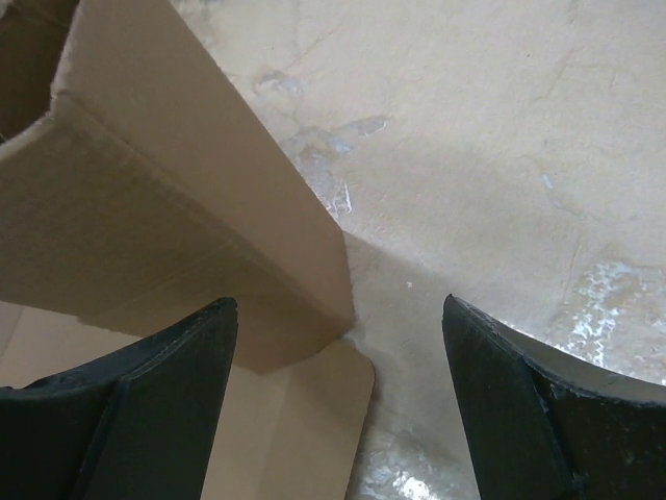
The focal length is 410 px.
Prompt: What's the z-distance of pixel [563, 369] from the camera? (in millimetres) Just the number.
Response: 81

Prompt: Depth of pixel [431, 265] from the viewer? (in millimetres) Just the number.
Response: 227

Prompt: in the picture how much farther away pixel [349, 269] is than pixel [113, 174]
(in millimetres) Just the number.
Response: 155

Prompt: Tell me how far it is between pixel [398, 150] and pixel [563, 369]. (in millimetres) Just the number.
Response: 197

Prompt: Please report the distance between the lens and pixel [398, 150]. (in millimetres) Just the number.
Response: 257

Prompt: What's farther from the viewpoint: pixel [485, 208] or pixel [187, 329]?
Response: pixel [485, 208]

